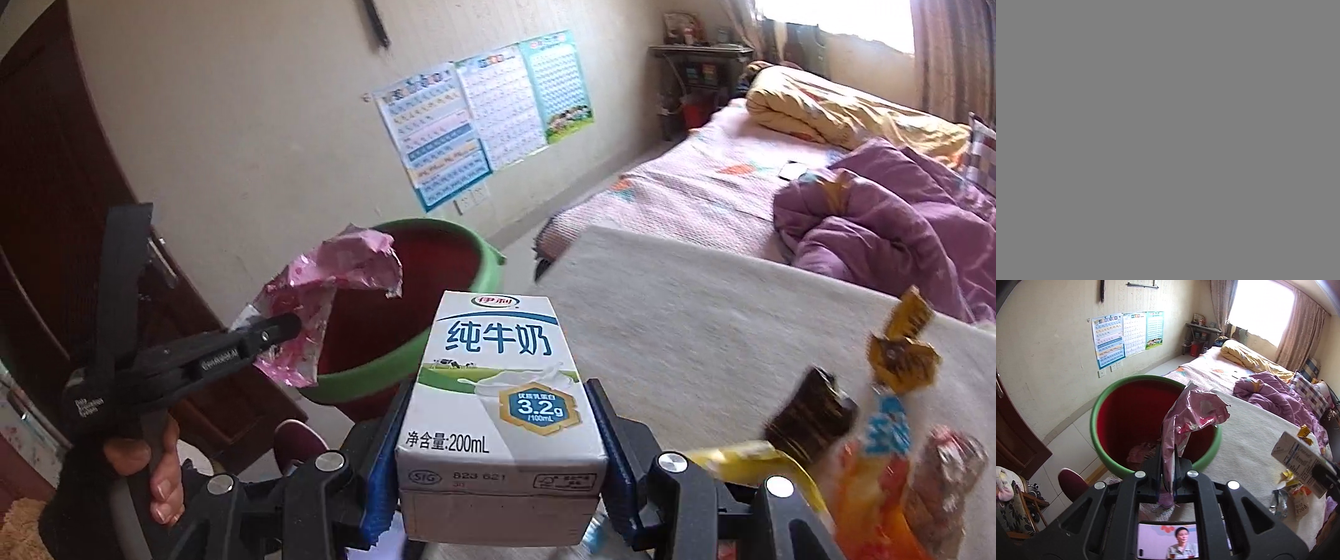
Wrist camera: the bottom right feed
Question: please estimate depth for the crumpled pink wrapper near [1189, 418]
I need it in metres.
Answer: Roughly 0.10m

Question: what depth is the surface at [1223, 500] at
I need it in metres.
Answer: Roughly 0.06m

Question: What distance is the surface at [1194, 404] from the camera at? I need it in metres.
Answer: Roughly 0.13m

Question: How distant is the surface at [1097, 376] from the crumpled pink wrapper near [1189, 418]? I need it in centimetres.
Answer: Roughly 149cm

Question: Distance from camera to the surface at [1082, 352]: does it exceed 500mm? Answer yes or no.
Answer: Yes

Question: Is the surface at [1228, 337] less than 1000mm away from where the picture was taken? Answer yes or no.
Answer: No

